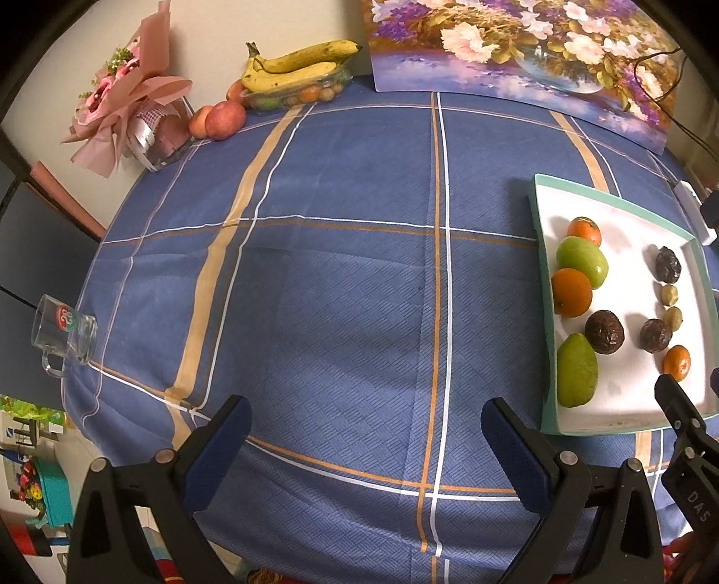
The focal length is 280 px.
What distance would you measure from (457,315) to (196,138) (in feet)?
1.893

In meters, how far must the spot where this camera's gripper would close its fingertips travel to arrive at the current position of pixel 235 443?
0.066

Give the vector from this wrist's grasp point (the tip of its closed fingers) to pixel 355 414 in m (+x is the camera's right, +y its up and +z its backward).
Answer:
(-0.005, -0.036, -0.057)

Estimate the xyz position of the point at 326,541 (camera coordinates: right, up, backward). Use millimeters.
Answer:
(-27, -167, -152)

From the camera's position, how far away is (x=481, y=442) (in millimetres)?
165

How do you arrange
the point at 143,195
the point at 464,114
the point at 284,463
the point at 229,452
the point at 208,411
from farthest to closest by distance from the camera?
the point at 143,195
the point at 464,114
the point at 208,411
the point at 284,463
the point at 229,452

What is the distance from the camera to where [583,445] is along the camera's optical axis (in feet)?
0.472

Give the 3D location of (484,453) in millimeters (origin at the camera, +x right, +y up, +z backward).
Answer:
(84, -96, -162)

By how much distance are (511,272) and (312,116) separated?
13.97 inches

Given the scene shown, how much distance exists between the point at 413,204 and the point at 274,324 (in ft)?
0.547

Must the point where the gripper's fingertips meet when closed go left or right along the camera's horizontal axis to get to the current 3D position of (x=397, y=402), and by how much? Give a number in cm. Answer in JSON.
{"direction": "right", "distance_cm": 2.4}

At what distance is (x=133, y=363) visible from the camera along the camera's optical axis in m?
0.238

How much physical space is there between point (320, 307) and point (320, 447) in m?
0.109

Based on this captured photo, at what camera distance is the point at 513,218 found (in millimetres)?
221

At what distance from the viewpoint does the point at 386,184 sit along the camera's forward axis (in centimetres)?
25.6

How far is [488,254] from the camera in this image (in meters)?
0.213

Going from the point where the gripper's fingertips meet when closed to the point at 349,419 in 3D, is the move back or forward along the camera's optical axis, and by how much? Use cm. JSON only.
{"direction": "forward", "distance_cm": 5.6}

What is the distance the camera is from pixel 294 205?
0.267 meters

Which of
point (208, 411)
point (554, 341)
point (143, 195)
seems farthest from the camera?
point (143, 195)

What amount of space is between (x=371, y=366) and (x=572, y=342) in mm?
148

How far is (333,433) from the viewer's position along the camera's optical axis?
18.5 cm

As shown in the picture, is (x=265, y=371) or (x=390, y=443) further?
(x=265, y=371)

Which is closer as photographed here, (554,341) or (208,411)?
(554,341)

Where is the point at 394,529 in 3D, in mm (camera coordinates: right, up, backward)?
(22, -151, -150)

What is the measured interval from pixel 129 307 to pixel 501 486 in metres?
0.448

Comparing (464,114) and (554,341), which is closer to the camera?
(554,341)

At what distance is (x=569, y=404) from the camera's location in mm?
142
